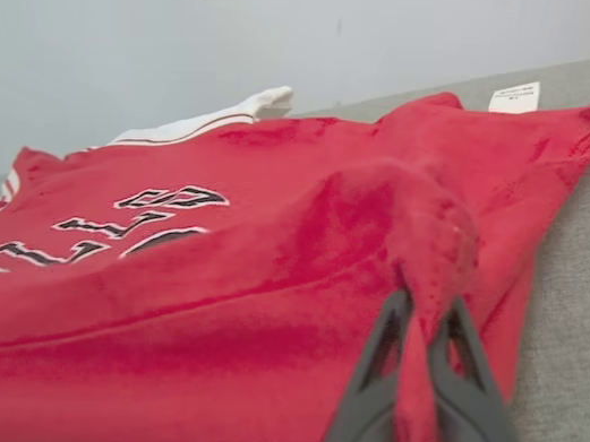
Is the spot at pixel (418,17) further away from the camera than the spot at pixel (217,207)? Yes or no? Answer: Yes
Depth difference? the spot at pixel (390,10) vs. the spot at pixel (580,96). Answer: Around 315 mm
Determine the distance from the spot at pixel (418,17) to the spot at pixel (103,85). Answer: Around 391 mm
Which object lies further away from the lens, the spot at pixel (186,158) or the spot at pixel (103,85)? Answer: The spot at pixel (103,85)
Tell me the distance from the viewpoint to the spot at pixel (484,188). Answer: Around 218 mm
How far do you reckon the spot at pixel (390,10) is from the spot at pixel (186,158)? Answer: Around 364 mm
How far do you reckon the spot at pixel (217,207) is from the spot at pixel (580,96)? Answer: Around 214 mm
